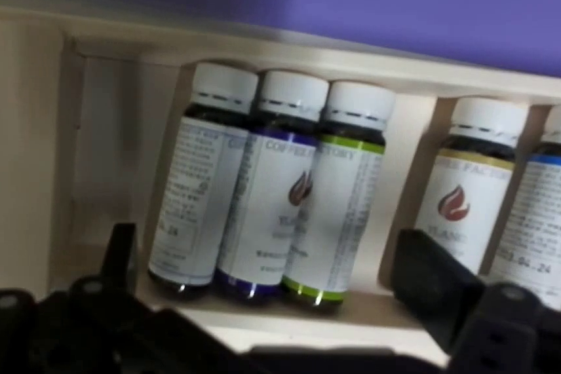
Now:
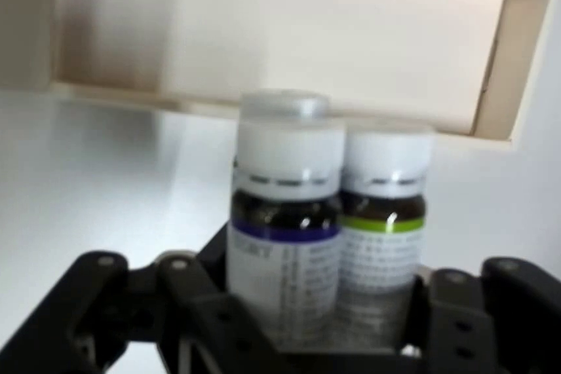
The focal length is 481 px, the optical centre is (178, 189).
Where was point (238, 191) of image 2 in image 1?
moved
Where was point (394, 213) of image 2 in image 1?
moved
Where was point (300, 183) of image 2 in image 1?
moved
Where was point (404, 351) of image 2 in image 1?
on the gripper
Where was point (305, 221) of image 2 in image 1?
moved
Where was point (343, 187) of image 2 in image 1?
moved
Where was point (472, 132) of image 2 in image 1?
out of view
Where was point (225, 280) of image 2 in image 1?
moved
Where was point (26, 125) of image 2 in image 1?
out of view
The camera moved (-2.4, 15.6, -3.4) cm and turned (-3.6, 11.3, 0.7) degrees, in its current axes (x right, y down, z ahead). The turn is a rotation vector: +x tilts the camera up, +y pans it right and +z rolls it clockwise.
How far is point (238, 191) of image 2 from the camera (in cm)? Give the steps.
Same point in image 1: it moved, so can't triangulate
Depth ≈ 12.1 cm
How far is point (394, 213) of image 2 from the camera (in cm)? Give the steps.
Same point in image 1: it moved, so can't triangulate
Depth ≈ 11.8 cm
